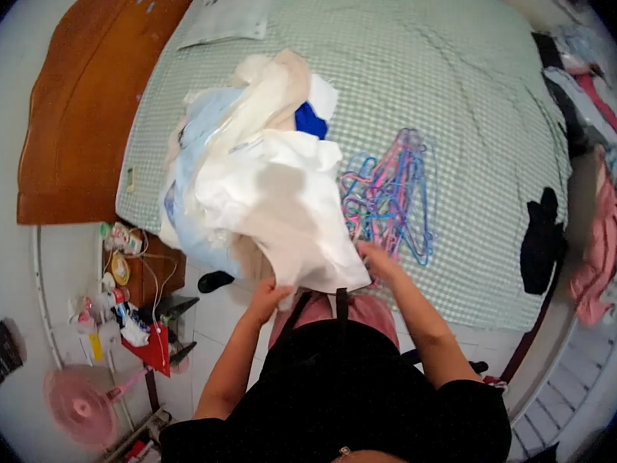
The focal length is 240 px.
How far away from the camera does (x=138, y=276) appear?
980 millimetres

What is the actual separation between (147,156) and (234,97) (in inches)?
19.15

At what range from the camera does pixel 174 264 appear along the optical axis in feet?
3.835

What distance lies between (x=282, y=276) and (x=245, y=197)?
0.354 metres

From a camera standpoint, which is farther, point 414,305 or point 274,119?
point 274,119

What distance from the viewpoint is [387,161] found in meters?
0.722

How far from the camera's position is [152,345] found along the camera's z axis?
3.279 feet

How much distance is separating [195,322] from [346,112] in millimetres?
1549

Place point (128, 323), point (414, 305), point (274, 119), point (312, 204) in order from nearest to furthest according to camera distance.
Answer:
point (414, 305) < point (274, 119) < point (312, 204) < point (128, 323)

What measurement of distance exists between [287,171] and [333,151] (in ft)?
0.542

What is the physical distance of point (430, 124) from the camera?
2.256 feet

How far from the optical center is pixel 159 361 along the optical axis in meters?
1.007

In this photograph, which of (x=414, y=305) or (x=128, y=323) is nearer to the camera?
(x=414, y=305)

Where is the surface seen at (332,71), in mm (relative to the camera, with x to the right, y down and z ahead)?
(95, -596, 742)

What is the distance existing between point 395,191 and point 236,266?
1.954 feet

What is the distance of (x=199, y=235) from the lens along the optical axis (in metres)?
0.775

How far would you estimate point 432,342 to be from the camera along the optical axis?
13.89 inches

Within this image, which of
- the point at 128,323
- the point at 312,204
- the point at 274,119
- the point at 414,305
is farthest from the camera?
the point at 128,323

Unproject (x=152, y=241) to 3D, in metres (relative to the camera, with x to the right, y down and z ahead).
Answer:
(-0.752, 0.053, 0.975)

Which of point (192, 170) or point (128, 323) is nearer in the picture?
point (192, 170)

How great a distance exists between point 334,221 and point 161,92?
987 millimetres

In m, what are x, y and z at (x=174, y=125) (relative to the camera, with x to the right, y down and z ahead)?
(-0.557, -0.443, 0.808)

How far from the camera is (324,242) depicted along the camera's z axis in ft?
2.564
